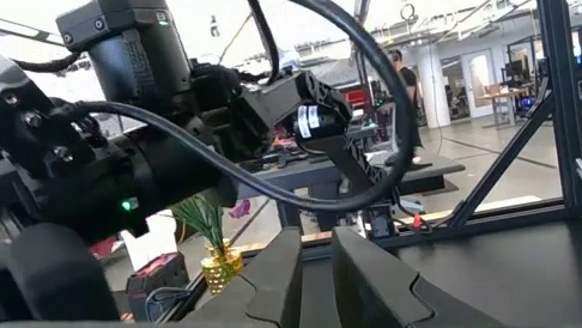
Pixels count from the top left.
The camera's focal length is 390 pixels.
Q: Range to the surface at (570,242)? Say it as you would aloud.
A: sixty-one centimetres
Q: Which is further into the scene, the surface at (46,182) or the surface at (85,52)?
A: the surface at (85,52)
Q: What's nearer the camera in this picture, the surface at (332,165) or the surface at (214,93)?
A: the surface at (214,93)
